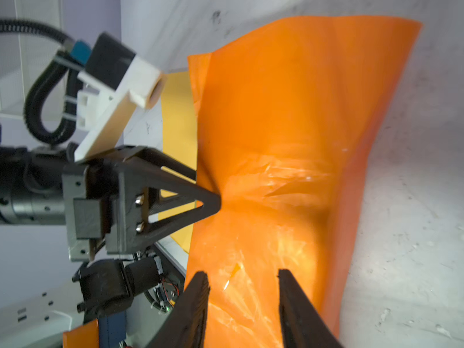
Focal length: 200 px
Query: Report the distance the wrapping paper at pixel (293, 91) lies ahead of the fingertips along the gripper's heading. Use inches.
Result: 2.5
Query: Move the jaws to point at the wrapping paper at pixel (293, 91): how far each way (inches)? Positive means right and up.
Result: [1.2, 2.9]
